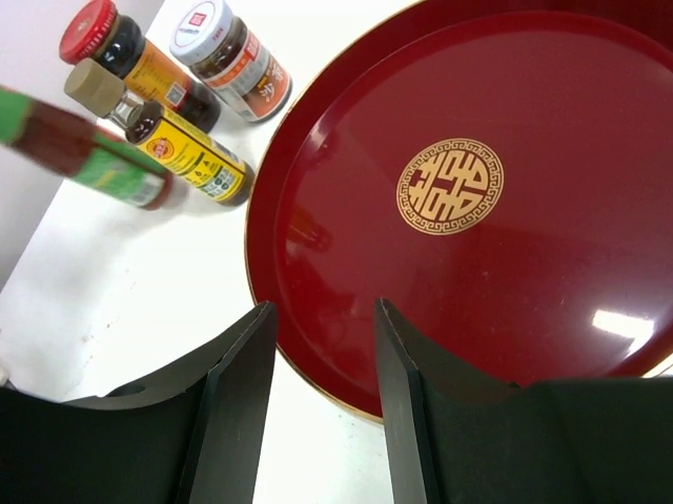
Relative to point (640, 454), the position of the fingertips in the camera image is higher.
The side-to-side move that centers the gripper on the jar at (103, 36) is 187 mm left.
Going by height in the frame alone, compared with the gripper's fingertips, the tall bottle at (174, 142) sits higher.
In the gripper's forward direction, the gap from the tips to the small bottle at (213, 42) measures 254 mm.
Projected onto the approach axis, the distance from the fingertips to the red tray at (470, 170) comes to 131 mm.
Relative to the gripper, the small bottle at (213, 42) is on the left.
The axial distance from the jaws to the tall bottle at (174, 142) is 180 mm.
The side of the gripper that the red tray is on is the right.
